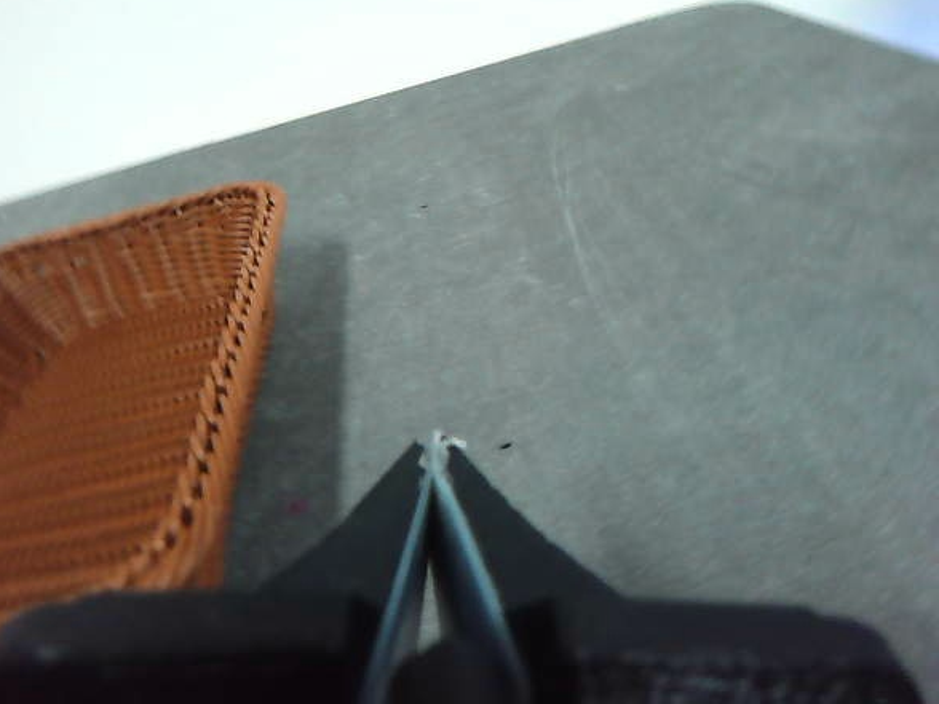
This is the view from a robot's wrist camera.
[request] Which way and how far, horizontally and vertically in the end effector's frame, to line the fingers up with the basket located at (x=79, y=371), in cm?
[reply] left: 19.7 centimetres / down: 9.7 centimetres
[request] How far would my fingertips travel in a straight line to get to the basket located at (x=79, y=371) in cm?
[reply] ~32.8 centimetres
